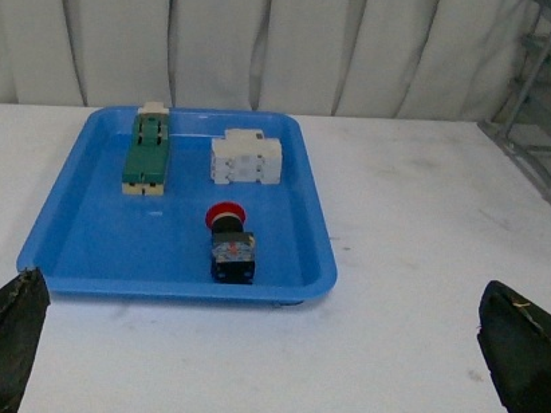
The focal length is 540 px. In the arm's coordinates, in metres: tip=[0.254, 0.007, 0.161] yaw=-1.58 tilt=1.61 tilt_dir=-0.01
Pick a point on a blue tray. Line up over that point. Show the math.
Blue tray: pixel (101, 242)
Where the gripper would land: below the picture
Error right in the picture ≈ -0.100 m
Error up in the picture ≈ 0.335 m
Picture right, in the arm's axes = (cos(yaw), sin(yaw)) = (cos(-1.58), sin(-1.58)) = (-0.009, -1.000)
Picture up, in the arm's axes = (-sin(yaw), cos(yaw)) = (1.000, -0.009)
Move = error right * picture right + error up * picture up = -0.100 * (-0.009, -1.000) + 0.335 * (1.000, -0.009) = (0.336, 0.097) m
Target = tip + move = (0.254, 0.007) + (0.336, 0.097) = (0.590, 0.104) m
Length of the move = sqrt(0.336^2 + 0.097^2) = 0.350 m
Already lined up (within 0.02 m)? 0.350 >= 0.02, so no
